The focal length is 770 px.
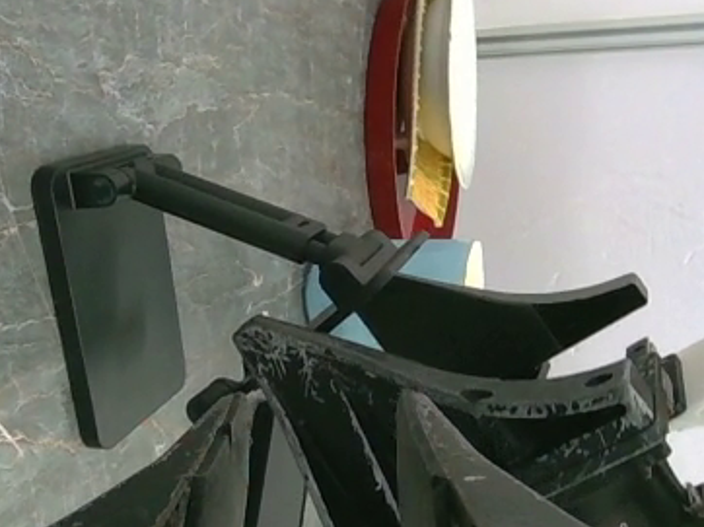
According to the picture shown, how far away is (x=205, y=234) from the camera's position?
390 mm

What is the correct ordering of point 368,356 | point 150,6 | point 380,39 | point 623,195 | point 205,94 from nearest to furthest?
point 368,356
point 150,6
point 205,94
point 380,39
point 623,195

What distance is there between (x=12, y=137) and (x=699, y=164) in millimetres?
840

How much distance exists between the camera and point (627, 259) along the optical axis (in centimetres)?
92.3

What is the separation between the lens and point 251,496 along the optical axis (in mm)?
433

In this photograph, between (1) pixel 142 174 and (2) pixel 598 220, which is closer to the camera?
(1) pixel 142 174

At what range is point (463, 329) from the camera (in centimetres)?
31.3

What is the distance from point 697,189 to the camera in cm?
91.0

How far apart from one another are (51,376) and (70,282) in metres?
0.036

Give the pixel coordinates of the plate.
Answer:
(463,76)

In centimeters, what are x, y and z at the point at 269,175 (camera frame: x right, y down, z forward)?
(-5.0, -5.2, 46.3)

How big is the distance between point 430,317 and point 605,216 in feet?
2.237

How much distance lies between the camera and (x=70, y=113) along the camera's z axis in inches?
11.41

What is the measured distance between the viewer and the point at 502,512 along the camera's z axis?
0.087 m

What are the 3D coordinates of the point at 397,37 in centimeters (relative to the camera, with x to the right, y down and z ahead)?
(3.7, -18.4, 63.7)

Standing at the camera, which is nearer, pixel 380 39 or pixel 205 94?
pixel 205 94

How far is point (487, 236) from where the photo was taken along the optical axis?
0.972 meters

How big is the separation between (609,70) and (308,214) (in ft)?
1.922
